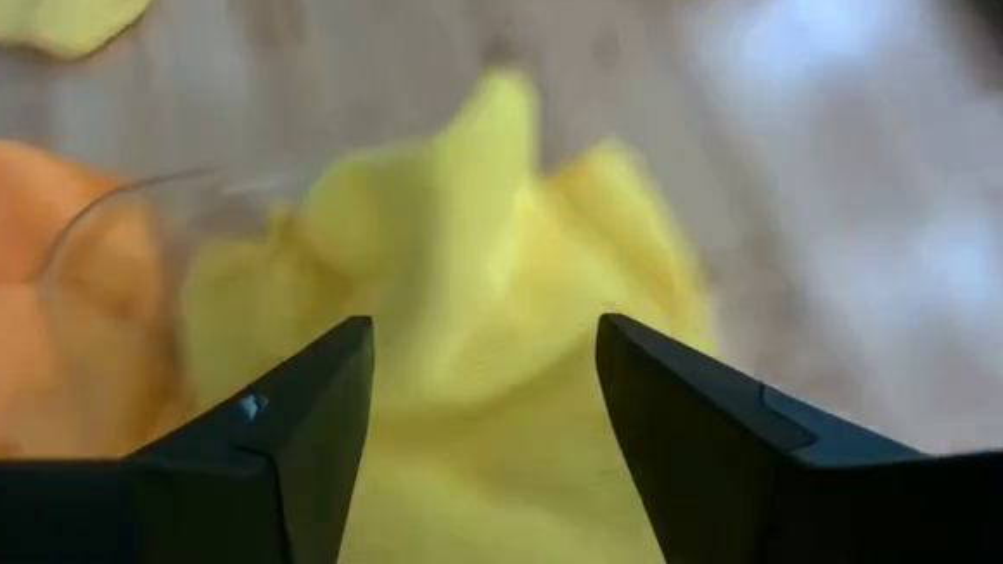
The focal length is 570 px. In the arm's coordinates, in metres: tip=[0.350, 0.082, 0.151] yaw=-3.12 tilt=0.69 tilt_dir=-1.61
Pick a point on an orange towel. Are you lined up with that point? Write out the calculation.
Orange towel: at (9, 391)
Where the gripper would land if lowered vertically: (472, 381)
Error right in the picture ≈ -0.175 m
Error up in the picture ≈ 0.001 m
Picture right, in the arm's axes = (cos(yaw), sin(yaw)) = (cos(-3.12), sin(-3.12)) = (-1.000, -0.022)
Picture up, in the arm's axes = (-sin(yaw), cos(yaw)) = (0.022, -1.000)
Move = error right · picture right + error up · picture up = -0.175 · (-1.000, -0.022) + 0.001 · (0.022, -1.000) = (0.175, 0.003) m
New position = tip + move = (0.350, 0.082) + (0.175, 0.003) = (0.525, 0.085) m
Length of the move = √(0.175² + 0.003²) = 0.175 m
Lined up (within 0.02 m)? 0.175 ≥ 0.02, so no
